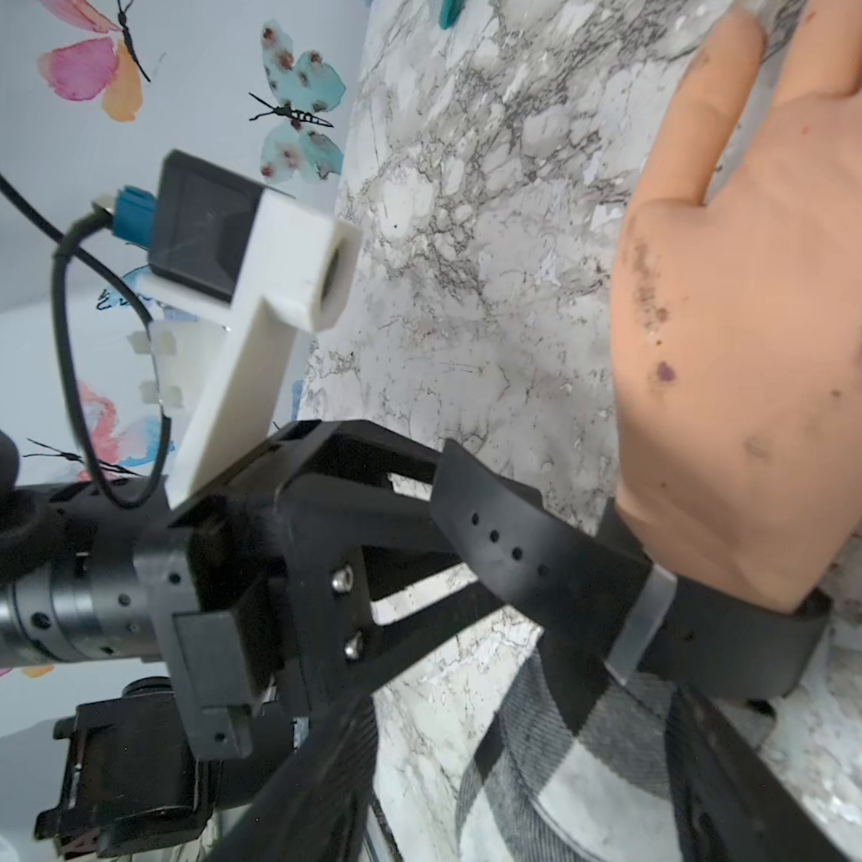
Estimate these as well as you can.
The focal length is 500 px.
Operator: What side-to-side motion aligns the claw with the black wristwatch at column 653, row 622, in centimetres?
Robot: 3.0 centimetres right
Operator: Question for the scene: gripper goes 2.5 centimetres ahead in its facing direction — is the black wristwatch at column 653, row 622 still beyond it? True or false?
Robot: false
